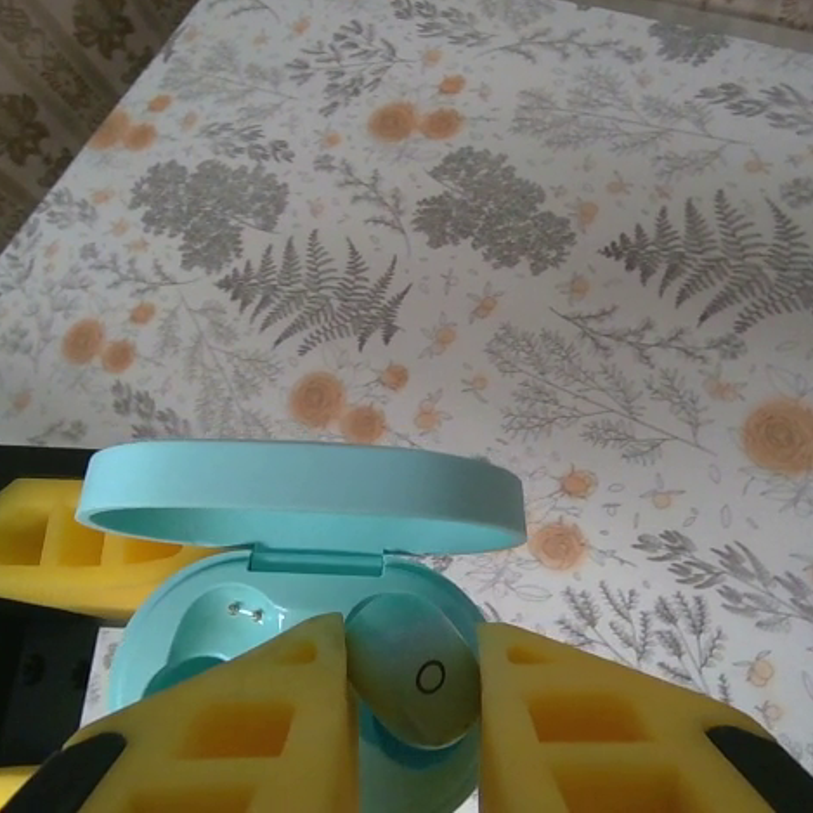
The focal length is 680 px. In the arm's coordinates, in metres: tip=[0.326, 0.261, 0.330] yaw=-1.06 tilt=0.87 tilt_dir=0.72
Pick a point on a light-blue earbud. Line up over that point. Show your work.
Light-blue earbud: at (416, 673)
Where the gripper would land: (414, 654)
Gap right in the image ~ 0.004 m
Gap up in the image ~ -0.003 m
Image right, in the arm's axes = (cos(yaw), sin(yaw)) = (cos(-1.06), sin(-1.06)) = (0.489, -0.872)
Image up, in the arm's axes = (-sin(yaw), cos(yaw)) = (0.872, 0.489)
Move = gap right * image right + gap up * image up = 0.004 * (0.489, -0.872) + (-0.003) * (0.872, 0.489) = (-0.001, -0.005) m
Goal = tip + move = (0.326, 0.261) + (-0.001, -0.005) = (0.325, 0.256) m
Distance to move = sqrt((-0.001)**2 + (-0.005)**2) = 0.005 m
Lined up to begin with (within 0.02 m)? 0.005 < 0.02, so yes
